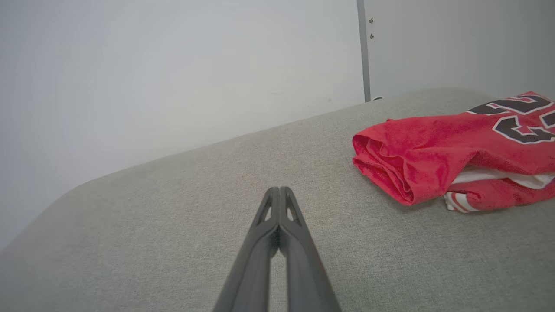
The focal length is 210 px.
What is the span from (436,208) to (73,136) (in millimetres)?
1043

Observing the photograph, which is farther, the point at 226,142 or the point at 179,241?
the point at 226,142

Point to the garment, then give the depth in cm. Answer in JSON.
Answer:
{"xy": [434, 147], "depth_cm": 21.4}

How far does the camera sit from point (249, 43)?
56.0 cm

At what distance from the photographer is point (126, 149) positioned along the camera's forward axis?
30.13 inches

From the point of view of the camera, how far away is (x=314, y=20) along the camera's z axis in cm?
52.3

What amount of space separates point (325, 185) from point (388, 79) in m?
0.55

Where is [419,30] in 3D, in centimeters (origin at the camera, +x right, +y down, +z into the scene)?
(38.9, -38.7, 56.3)

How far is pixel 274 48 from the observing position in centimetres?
56.4

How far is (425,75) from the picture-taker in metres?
0.62

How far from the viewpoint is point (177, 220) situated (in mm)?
301

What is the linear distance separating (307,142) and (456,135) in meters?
0.20

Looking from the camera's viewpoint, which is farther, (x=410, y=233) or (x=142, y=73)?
(x=142, y=73)

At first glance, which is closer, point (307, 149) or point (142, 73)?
point (307, 149)

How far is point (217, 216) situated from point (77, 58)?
683 millimetres

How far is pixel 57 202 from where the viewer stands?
56.1cm

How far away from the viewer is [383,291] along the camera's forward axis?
166mm

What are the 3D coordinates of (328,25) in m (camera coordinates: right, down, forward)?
(0.129, -0.369, 0.529)
